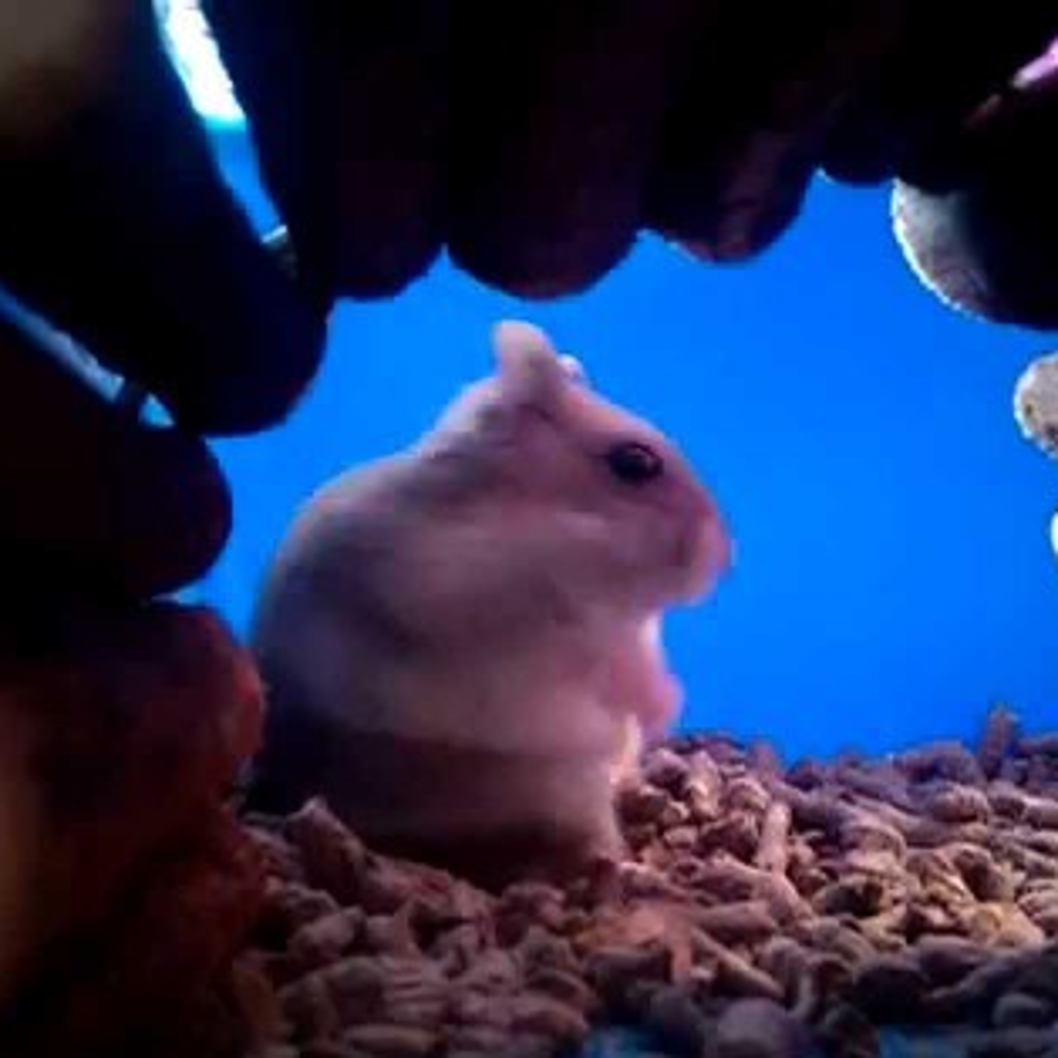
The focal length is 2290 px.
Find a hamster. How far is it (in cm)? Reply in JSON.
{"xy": [486, 625], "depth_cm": 28.9}
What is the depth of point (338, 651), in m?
0.288
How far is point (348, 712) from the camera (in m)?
0.285
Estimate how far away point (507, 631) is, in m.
0.291
